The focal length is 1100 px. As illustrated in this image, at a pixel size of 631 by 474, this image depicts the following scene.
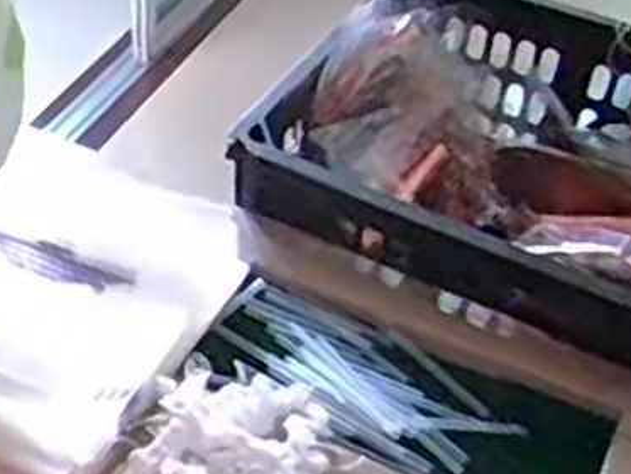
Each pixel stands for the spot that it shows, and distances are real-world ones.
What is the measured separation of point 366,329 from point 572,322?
127 millimetres

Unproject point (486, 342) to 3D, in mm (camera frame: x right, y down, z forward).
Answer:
(105, 66, 710)

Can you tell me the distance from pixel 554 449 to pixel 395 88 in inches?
12.69

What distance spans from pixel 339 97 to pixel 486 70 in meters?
0.184

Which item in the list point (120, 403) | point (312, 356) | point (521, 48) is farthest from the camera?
point (521, 48)

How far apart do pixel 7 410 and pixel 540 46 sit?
546mm

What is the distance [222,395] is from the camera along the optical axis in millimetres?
629

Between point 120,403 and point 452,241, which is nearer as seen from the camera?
point 120,403

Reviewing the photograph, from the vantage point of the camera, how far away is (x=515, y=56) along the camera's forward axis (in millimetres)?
943

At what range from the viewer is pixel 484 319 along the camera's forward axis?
73.8cm

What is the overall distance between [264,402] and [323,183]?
180mm

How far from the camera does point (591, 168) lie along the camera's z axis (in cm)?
84.0

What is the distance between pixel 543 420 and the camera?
0.661 meters

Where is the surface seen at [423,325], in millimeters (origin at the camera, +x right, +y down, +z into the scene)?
(67, 57, 715)

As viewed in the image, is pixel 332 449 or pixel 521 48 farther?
pixel 521 48

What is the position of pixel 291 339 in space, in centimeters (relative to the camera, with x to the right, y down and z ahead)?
(-1.6, 6.4, 69.3)

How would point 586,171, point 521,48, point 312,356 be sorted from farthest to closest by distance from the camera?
point 521,48
point 586,171
point 312,356

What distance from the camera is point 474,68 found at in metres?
0.948

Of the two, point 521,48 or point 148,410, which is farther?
point 521,48

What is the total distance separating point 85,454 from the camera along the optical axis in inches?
23.34

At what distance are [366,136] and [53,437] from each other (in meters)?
0.350

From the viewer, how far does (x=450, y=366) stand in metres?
0.687

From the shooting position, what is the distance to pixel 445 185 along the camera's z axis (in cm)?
91.1
